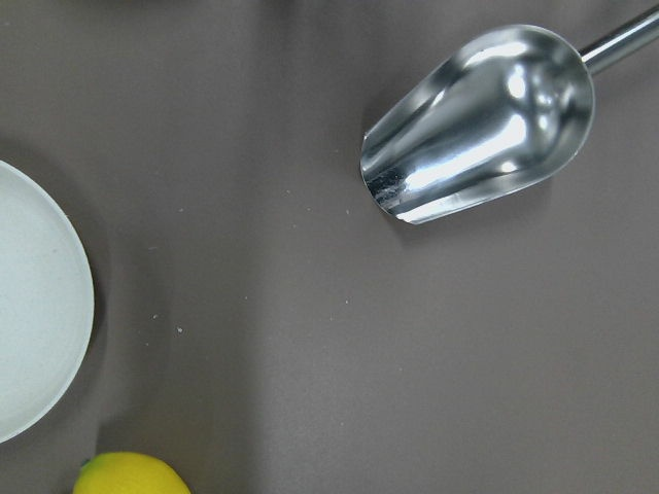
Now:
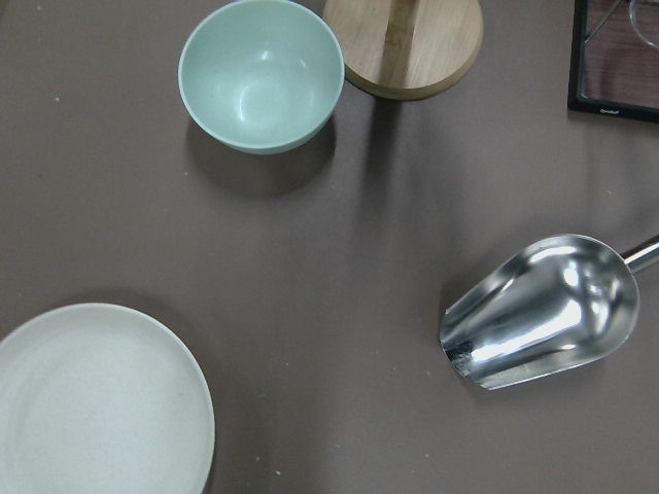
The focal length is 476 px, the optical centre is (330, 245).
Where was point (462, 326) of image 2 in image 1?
[385, 153]
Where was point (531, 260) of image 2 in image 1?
[469, 64]
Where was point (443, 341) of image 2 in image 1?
[364, 172]
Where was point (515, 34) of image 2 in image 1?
out of view
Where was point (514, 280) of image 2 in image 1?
[446, 90]
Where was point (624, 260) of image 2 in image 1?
[582, 58]
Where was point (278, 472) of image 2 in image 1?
[180, 330]
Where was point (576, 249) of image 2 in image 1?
[525, 48]
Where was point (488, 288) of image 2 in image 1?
[416, 103]
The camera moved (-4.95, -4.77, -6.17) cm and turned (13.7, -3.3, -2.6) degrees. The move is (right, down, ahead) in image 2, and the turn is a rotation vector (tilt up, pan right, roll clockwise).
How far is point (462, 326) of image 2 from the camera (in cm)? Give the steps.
Match in image 1: (385, 153)
Lens distortion: small
With the camera's turn undone = (385, 153) rotated by (-13.7, 3.3, 2.6) degrees = (413, 271)
Disparity in y = 271 − 326 = -55 px
Pixels from centre = 271 − 245 = 26 px
Depth = (focal length × move down − pixels from centre × move ahead) / disparity = (476 × (-4.77) − 26 × (-6.17)) / (-55) = (-2270.52 − (-160.42)) / (-55) = -2110.1 / (-55) = 38.4 cm
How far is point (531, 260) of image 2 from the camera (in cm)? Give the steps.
Match in image 1: (469, 64)
Lens distortion: small
With the camera's turn undone = (469, 64) rotated by (-13.7, 3.3, 2.6) degrees = (496, 190)
Disparity in y = 190 − 260 = -70 px
Pixels from centre = 190 − 245 = -55 px
Depth = (focal length × move down − pixels from centre × move ahead) / disparity = (476 × (-4.77) − (-55) × (-6.17)) / (-70) = (-2270.52 − 339.35) / (-70) = -2609.87 / (-70) = 37.3 cm
